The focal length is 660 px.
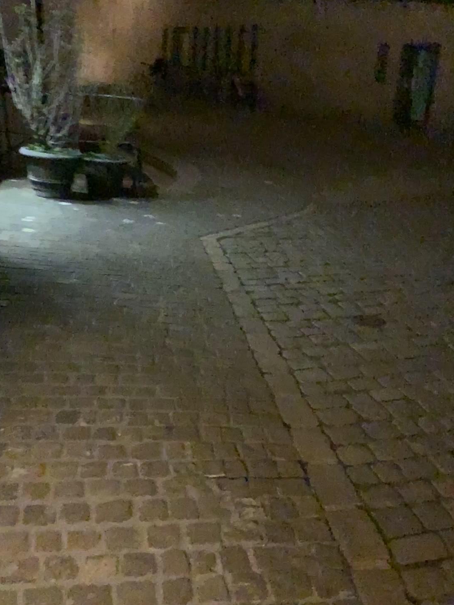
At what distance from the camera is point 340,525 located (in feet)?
6.63

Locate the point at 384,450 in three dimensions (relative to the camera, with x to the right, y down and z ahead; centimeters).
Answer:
(59, 55, 246)

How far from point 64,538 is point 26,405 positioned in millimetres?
772

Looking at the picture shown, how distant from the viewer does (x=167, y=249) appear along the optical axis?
4.85 metres

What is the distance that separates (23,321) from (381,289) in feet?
7.45

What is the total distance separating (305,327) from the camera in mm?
3625

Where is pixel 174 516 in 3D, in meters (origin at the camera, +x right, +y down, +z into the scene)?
(-0.16, 0.64, 2.00)

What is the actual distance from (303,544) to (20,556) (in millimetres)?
790

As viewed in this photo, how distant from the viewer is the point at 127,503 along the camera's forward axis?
80.0 inches

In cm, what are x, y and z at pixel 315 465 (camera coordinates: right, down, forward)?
(31, 58, 233)

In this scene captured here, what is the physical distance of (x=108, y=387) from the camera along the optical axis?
273 centimetres

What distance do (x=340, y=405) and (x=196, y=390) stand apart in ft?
2.01

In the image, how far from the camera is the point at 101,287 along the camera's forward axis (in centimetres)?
390

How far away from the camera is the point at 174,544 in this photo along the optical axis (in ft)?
6.17

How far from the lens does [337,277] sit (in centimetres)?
459

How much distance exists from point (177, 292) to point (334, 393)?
1.41 m

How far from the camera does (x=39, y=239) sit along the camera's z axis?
464 centimetres
